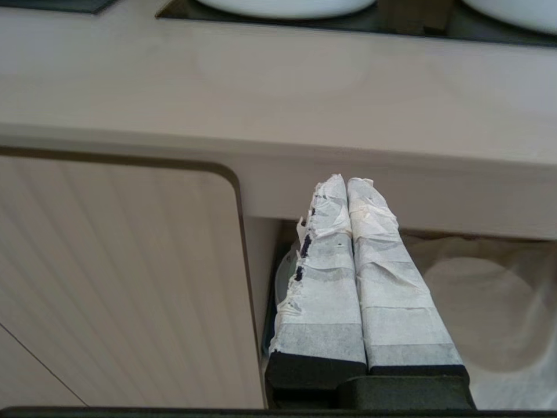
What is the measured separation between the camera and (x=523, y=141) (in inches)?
12.09

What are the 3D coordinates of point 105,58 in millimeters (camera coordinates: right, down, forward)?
(-182, -159, 419)

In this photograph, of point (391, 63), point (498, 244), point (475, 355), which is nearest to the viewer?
point (391, 63)

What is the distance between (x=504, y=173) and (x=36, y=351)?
68.8cm

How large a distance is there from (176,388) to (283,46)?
58.1 cm

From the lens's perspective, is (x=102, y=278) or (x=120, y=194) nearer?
(x=120, y=194)

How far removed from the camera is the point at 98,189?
0.350 meters

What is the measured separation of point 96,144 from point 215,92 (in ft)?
0.377

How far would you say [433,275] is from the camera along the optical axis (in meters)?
0.709

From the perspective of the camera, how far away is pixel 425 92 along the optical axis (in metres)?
0.371

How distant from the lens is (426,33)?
48.3cm

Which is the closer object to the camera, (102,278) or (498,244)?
(102,278)

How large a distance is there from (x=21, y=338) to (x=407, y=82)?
63.3 cm

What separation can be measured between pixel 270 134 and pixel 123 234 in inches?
7.33

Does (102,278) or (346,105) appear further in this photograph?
(102,278)

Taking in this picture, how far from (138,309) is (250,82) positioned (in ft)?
1.026

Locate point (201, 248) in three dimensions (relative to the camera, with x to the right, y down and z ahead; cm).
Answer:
(-7.8, 4.0, 39.5)

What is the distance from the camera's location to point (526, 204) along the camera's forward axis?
32.3cm

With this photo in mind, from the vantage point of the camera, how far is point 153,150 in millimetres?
321

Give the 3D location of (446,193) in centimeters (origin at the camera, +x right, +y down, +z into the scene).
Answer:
(15.0, -1.4, 32.5)

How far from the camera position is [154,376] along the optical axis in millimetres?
642

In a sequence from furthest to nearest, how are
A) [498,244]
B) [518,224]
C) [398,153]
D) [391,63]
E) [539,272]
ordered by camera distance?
[498,244] → [539,272] → [391,63] → [518,224] → [398,153]

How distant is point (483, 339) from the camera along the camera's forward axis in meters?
0.612
